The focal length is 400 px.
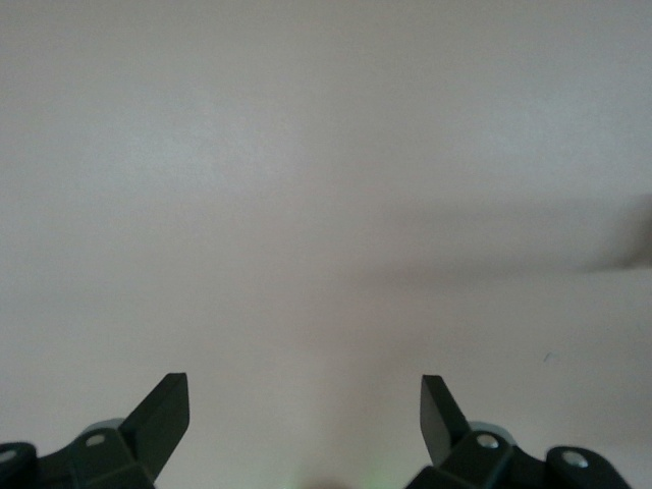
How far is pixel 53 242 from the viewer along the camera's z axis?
2.040ft

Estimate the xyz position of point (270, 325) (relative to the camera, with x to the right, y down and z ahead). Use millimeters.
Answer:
(-96, 126, 648)

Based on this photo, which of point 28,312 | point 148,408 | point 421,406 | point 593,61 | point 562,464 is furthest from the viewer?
point 28,312

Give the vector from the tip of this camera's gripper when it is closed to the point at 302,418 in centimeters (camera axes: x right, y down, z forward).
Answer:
(-3.7, 23.0, 51.5)

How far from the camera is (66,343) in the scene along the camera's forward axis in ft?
2.14

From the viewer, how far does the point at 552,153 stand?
59.7 cm

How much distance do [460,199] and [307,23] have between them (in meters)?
0.34

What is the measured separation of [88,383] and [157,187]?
0.36 m

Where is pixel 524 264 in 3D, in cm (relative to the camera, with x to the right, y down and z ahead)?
(31.2, 2.5, 63.0)

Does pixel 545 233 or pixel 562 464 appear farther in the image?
pixel 545 233

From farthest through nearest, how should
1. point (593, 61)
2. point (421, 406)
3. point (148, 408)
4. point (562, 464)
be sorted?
point (593, 61), point (421, 406), point (148, 408), point (562, 464)

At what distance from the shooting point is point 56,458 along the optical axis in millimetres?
104

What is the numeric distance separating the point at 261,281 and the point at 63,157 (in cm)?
35.5

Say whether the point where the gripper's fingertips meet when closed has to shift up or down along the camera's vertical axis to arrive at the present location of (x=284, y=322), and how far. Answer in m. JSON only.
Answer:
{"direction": "down", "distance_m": 0.058}

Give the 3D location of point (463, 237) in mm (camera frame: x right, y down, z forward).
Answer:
(211, -17, 622)

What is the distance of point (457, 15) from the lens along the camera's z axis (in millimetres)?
562

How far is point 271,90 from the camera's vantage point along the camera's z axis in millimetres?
580

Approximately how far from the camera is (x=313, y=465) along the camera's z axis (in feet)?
2.29

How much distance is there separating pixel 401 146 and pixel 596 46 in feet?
1.03

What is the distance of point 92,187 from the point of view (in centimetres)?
60.6

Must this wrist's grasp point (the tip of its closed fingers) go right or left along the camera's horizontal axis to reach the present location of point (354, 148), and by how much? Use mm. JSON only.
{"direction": "right", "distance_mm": 48}

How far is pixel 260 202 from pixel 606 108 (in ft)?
1.77

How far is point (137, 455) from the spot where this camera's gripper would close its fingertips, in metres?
0.07

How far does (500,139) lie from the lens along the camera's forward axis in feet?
1.95

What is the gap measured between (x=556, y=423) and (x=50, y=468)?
785 mm

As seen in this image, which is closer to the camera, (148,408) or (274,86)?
(148,408)

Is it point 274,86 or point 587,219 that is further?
point 587,219
